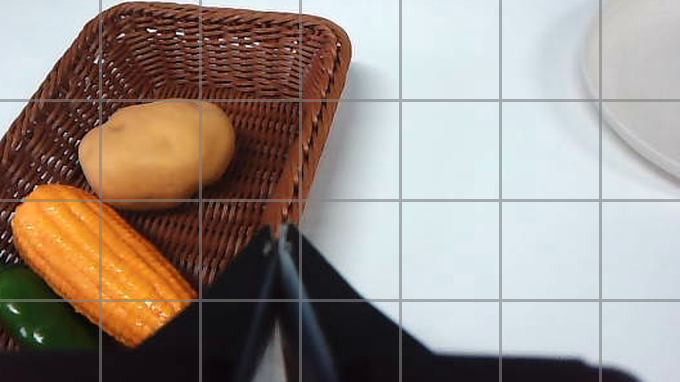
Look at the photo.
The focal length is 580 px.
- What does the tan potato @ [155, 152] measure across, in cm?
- 6.3 cm
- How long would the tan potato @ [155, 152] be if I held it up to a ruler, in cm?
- 9.0 cm
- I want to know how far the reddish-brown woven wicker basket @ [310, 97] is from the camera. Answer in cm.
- 36.9 cm
